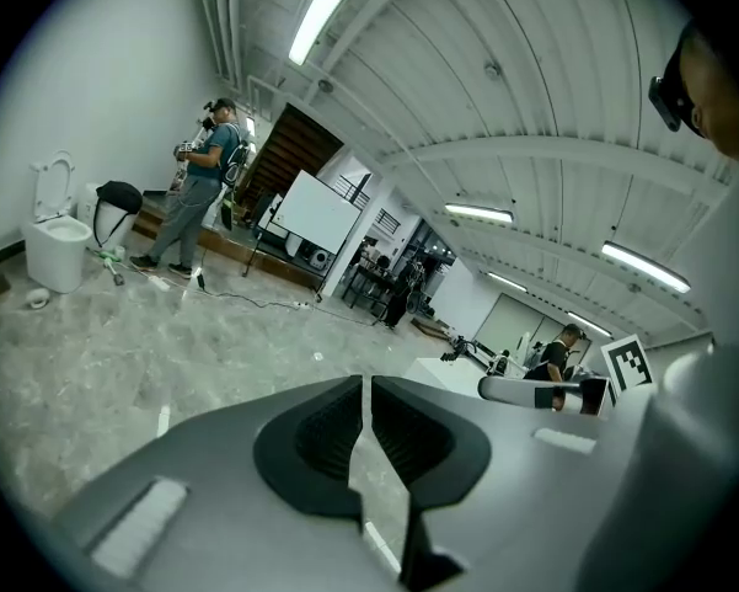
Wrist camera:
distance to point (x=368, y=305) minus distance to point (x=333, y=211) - 194 cm.
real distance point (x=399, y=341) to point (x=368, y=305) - 144 cm.
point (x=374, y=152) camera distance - 293 cm.
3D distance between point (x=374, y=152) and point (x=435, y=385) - 379 cm.
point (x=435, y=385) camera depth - 129 cm.
